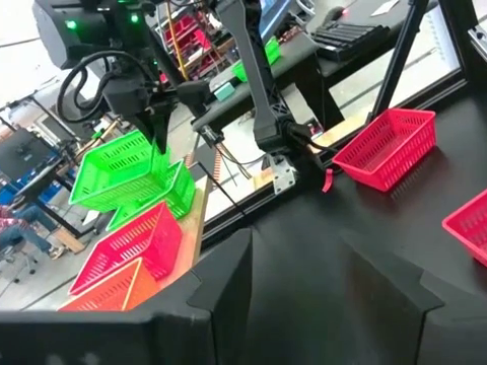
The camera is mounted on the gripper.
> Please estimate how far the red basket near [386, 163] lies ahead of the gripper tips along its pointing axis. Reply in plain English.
In the pointing direction, the distance still to close between the jaws and the red basket near [386, 163] is 39.4 cm.
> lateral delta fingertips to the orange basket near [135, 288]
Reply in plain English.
Taken left-right from the claw, the orange basket near [135, 288] is located 15.7 cm to the left.
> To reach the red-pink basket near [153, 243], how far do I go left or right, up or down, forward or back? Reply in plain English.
In the tool frame, the red-pink basket near [153, 243] is offset from the fingertips by 15.9 cm to the left, 16.4 cm down and 28.3 cm forward.
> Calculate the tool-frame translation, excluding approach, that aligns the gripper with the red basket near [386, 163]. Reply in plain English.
The in-plane displacement from the gripper axis to the red basket near [386, 163] amounts to 17.5 cm to the right and 8.7 cm down.
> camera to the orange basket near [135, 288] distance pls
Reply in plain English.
From the lens, the orange basket near [135, 288] is about 36.6 cm away.
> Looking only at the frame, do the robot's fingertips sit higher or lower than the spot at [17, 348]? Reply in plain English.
In the frame, the robot's fingertips appear higher than the spot at [17, 348].
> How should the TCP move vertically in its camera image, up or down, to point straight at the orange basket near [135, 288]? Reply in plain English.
To point straight at the orange basket near [135, 288], the robot's hand shifts in its camera picture down.
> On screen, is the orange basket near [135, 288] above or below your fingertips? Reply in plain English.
In the shot, the orange basket near [135, 288] is below the fingertips.
